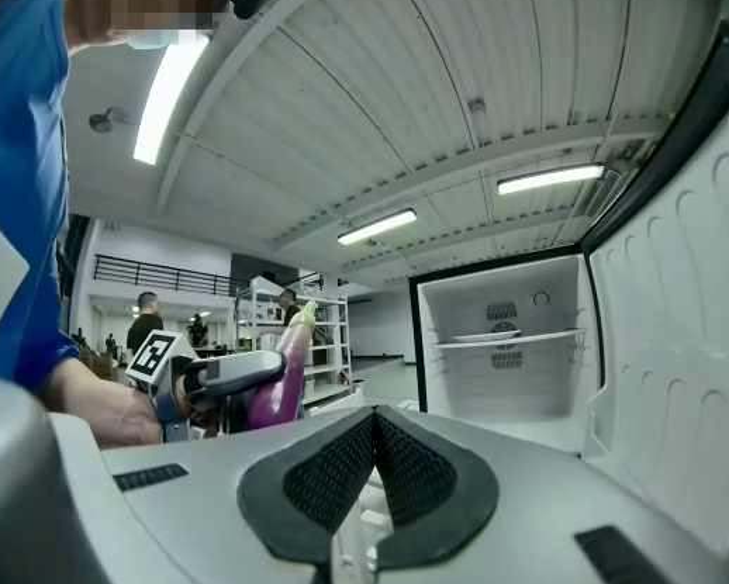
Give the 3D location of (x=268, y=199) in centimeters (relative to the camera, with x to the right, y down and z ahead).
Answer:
(-125.4, -120.9, 252.7)

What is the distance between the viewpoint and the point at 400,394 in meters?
3.77

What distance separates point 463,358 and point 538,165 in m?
2.80

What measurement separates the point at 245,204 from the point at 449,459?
127.21 inches

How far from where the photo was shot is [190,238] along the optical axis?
8.646 ft

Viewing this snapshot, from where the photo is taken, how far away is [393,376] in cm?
466.7

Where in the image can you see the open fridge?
(501, 348)

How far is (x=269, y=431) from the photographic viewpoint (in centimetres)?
7.9

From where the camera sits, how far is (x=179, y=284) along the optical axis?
3.48 metres

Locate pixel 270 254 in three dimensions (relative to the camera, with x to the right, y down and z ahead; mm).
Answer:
(-1684, -690, 3644)

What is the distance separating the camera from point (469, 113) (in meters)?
1.43

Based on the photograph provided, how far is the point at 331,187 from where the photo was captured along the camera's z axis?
2456 mm

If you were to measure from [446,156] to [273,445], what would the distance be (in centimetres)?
262.2

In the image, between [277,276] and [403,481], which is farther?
[277,276]

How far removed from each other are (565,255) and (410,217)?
235.3cm

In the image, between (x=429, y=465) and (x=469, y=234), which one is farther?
(x=469, y=234)

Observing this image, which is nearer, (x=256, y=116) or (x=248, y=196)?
(x=256, y=116)

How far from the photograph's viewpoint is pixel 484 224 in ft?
11.25
